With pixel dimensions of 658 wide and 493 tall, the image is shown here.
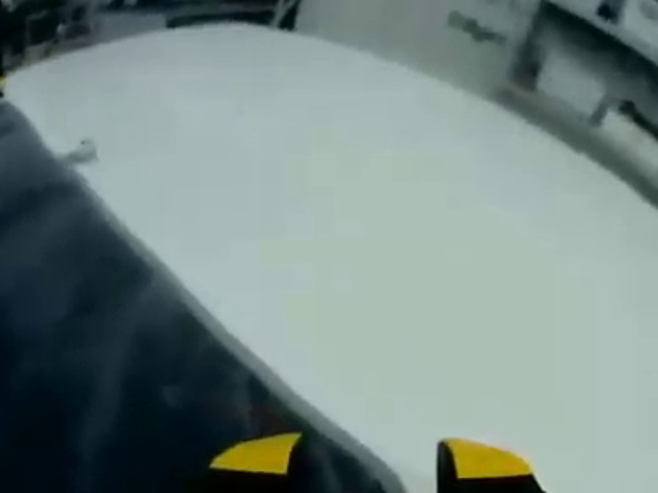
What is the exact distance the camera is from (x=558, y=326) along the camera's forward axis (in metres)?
0.205

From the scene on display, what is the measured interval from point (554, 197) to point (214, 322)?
407mm

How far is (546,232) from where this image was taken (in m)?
0.302

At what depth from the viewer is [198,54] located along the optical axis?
56.9 centimetres

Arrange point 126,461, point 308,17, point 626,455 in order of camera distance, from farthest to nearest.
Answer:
point 308,17, point 626,455, point 126,461

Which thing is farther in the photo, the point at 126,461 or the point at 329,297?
the point at 329,297

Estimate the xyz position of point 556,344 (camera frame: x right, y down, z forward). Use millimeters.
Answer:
(147, 62, 192)

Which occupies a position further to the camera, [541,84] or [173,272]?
[541,84]

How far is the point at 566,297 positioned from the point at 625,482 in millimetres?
150

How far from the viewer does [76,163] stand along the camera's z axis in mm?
246

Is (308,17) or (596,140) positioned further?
(308,17)

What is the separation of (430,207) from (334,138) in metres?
0.126

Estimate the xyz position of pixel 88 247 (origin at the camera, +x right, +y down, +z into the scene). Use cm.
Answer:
(-14.3, -0.3, 17.8)

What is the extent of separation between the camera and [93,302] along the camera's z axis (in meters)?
0.152

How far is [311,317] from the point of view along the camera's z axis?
0.179 meters

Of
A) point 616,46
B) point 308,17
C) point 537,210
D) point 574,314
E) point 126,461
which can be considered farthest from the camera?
point 308,17

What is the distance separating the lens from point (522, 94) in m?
1.543

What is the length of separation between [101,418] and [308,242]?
0.504 feet

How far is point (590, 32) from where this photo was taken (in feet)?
4.851

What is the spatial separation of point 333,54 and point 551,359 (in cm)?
73.3

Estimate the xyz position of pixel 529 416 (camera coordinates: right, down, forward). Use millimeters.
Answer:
(104, 88, 150)

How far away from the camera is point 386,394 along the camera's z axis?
15.2 cm

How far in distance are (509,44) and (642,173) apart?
116.4 cm
